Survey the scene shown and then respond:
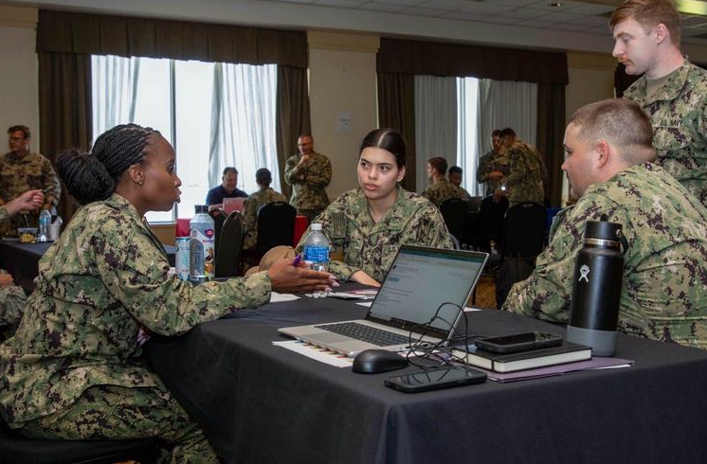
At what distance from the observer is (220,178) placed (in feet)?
32.2

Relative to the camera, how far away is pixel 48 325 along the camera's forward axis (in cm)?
186

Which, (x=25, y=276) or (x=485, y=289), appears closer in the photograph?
(x=25, y=276)

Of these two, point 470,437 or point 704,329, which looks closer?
point 470,437

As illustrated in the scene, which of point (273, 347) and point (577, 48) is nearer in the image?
point (273, 347)

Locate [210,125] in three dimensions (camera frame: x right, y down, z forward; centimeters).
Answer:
(-178, -133, 979)

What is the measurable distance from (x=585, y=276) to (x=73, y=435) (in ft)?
3.98

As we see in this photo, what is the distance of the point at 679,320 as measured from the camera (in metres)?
1.66

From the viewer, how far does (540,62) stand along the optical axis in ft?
38.2

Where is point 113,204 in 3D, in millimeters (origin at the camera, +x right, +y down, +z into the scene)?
(-589, -68, 1923)

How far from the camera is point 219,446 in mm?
1759

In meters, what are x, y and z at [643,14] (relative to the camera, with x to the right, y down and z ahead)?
(0.96, -0.72, 2.59)

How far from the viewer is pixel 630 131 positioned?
1811 millimetres

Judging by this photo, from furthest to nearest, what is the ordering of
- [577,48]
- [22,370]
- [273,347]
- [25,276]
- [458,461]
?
[577,48] > [25,276] > [22,370] > [273,347] > [458,461]

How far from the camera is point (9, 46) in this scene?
333 inches

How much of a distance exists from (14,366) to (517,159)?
8.11 m

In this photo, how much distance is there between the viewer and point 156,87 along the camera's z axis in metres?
9.51

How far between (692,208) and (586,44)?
10.7 m

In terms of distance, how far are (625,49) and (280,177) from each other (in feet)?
25.1

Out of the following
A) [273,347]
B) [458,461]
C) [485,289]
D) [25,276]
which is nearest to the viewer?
[458,461]

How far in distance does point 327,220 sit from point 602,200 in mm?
1520

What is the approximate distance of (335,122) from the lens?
10304 mm

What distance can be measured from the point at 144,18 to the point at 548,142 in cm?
616
